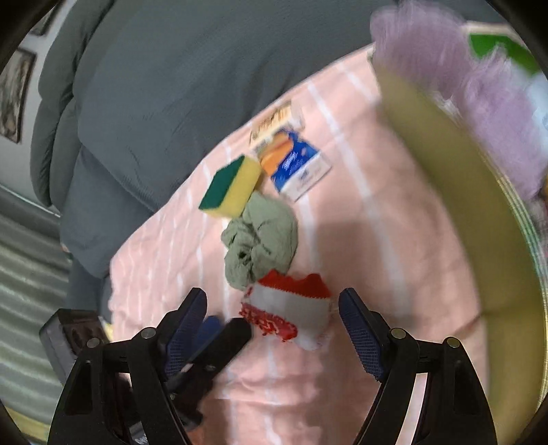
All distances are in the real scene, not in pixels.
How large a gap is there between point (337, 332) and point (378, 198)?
0.099 m

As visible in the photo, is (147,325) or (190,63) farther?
(147,325)

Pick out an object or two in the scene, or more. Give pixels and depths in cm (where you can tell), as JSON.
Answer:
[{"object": "green box", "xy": [462, 192]}, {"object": "crumpled green cloth", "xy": [260, 240], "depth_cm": 19.0}]

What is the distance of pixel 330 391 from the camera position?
11.3cm

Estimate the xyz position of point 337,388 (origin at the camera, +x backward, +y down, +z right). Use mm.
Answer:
(-111, 105, 44)

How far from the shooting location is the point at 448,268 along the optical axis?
0.093 meters

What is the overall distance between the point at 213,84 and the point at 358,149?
0.243 meters

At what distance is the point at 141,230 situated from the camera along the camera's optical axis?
18.11 inches

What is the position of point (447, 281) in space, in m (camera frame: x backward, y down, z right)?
(-0.091, 0.028, 0.104)

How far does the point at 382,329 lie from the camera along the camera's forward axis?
7.4 centimetres

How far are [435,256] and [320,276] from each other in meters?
0.085

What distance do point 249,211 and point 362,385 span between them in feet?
0.570

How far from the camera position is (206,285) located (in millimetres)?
233

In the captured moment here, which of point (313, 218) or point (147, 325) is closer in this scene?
point (313, 218)

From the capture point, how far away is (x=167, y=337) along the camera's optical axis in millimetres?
69

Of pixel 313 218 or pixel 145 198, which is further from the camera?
pixel 145 198

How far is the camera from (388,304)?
11.5 cm

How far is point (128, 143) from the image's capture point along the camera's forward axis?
0.322m
